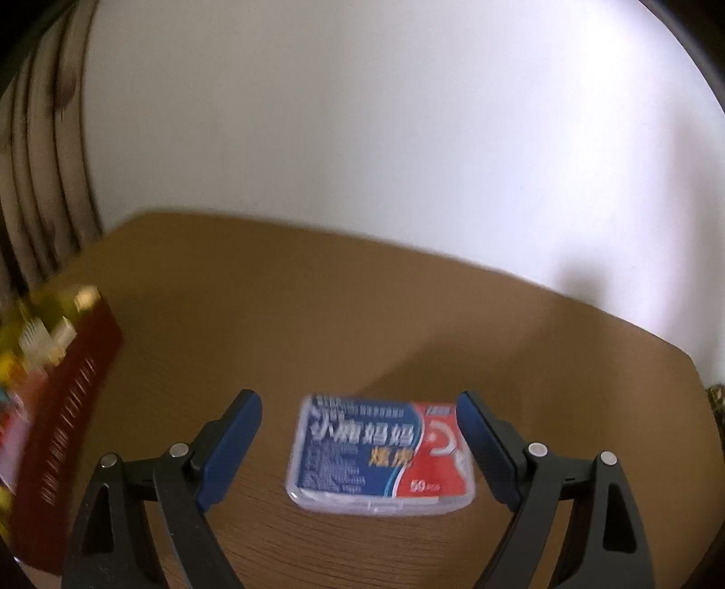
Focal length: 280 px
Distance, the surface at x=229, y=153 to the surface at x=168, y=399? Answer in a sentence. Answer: A string stretched from the surface at x=229, y=153 to the surface at x=168, y=399 would measure 34.4cm.
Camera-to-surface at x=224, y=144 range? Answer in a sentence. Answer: The surface at x=224, y=144 is at a depth of 32.3cm.
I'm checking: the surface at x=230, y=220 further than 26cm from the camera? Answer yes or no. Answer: yes
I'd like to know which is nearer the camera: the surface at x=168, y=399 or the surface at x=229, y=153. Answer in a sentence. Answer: Comparing how far the surface at x=168, y=399 and the surface at x=229, y=153 are from the camera, the nearer is the surface at x=168, y=399.
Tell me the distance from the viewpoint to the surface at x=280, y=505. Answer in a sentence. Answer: The depth of the surface at x=280, y=505 is 14.9cm.
